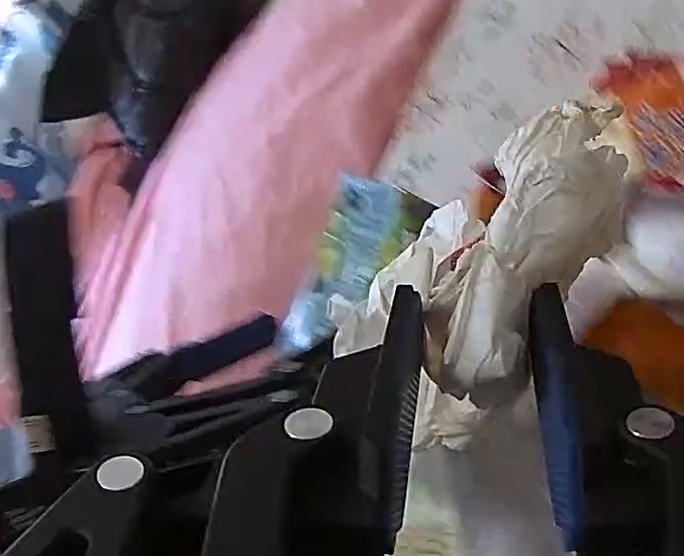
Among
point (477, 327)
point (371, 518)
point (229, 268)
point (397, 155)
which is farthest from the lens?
point (229, 268)

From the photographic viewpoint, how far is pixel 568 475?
0.235 feet

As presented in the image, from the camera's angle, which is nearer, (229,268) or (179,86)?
(229,268)

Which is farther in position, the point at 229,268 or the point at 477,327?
the point at 229,268

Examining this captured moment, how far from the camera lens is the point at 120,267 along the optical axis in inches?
30.99

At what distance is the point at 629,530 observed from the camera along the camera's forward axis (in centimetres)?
6.3

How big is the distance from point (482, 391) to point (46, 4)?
161.0cm

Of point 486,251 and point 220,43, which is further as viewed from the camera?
point 220,43

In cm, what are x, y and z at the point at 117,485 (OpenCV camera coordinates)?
(-2.9, 2.8, 7.4)

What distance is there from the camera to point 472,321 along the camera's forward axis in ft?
0.393

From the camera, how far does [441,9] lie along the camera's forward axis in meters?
0.428

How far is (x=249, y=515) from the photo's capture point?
0.223 ft

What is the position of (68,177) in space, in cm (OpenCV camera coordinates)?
(-72.5, -22.4, 151.2)

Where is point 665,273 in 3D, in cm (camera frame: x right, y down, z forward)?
(10.3, 0.2, 18.3)

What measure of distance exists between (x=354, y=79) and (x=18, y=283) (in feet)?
1.050

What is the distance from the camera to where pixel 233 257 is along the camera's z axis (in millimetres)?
451

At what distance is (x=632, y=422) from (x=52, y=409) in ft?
0.562

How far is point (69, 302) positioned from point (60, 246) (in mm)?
18

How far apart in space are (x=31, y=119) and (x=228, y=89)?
1034 millimetres

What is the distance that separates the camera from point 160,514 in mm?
76

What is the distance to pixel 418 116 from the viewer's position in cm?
39.9

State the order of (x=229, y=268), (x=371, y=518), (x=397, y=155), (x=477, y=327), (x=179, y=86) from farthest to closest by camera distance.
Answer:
(x=179, y=86), (x=229, y=268), (x=397, y=155), (x=477, y=327), (x=371, y=518)

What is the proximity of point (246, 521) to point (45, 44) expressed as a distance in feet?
5.338
